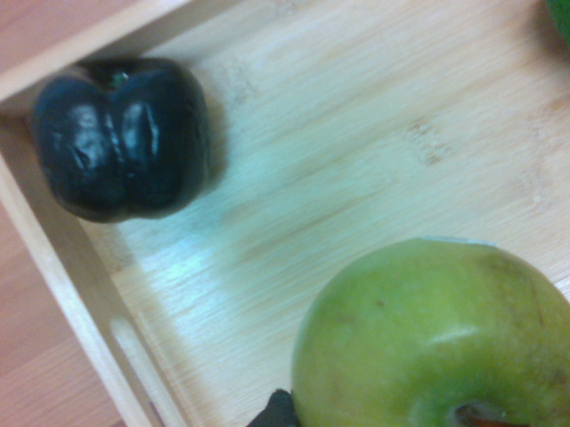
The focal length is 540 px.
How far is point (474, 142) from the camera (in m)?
0.23
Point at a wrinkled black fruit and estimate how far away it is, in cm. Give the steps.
Pixel: (120, 135)
Edge pixels: (37, 150), (209, 127)
Size in the image = sqrt((209 - 37)^2 + (150 - 127)^2) = 174 px
Physical size ≈ 5.8 cm
Depth = focal length * physical size / size in the image = 540 * 5.8 / 174 = 18.0 cm
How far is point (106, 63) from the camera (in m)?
0.20
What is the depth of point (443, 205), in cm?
22.6
